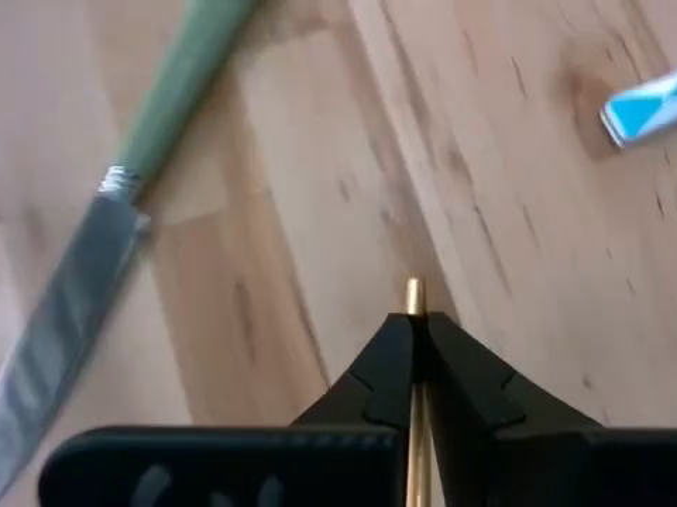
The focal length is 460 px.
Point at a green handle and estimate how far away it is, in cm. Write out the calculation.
Position in the image: (212, 26)
Opposite edges: (157, 78), (198, 101)
Apparent size = √((198 - 157)² + (101 - 78)²) = 47 px
Physical size ≈ 1.5 cm
Distance = focal length · physical size / apparent size = 460 · 1.5 / 47 = 14.7 cm
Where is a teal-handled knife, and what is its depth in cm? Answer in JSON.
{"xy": [40, 373], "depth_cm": 13.6}
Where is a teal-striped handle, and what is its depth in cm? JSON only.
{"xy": [648, 107], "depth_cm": 13.4}
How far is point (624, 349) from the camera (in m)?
0.13
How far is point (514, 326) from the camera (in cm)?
13.5
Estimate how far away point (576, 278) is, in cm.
13.6
